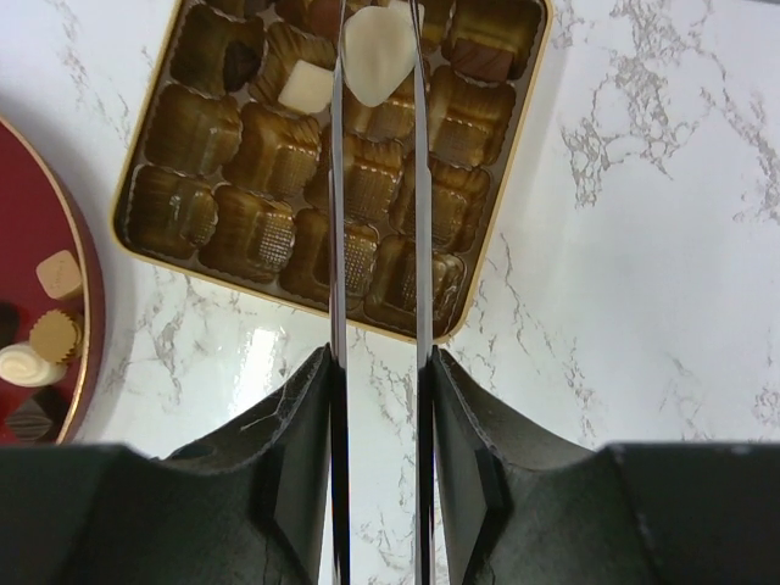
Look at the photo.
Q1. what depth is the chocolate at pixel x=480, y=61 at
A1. 25.6 cm

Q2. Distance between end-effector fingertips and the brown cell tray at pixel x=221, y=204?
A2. 13.9 cm

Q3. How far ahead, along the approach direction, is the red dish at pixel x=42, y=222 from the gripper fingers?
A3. 14.2 cm

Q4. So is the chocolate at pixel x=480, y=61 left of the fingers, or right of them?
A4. right

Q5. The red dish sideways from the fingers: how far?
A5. 21.0 cm to the left

